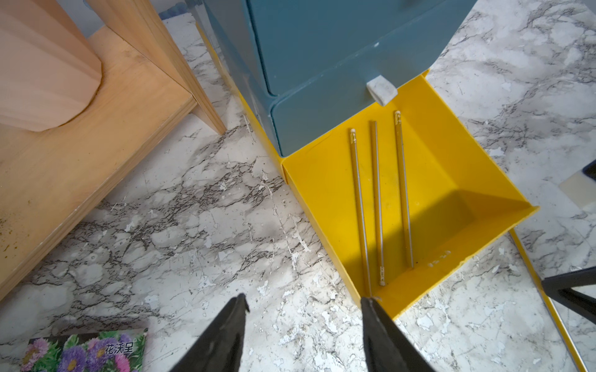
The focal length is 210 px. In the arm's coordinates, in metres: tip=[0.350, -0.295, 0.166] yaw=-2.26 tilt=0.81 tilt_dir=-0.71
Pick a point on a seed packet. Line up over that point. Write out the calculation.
Seed packet: at (84, 351)
Spot straight below the gripper: (299, 284)
Offset right in the picture ≈ -0.213 m
Offset up in the picture ≈ -0.055 m
Picture right, in the arm's axes = (cos(yaw), sin(yaw)) = (cos(-2.26), sin(-2.26)) = (-0.636, -0.772)
Picture up, in the arm's axes = (-sin(yaw), cos(yaw)) = (0.772, -0.636)
Move = offset right × picture right + offset up × picture up = -0.213 × (-0.636, -0.772) + (-0.055) × (0.772, -0.636) = (0.093, 0.199) m
Target = tip + move = (0.350, -0.295) + (0.093, 0.199) = (0.443, -0.096) m
Distance to move = √(0.093² + 0.199²) = 0.220 m
Lined up before the move (within 0.02 m)? 0.220 ≥ 0.02, so no
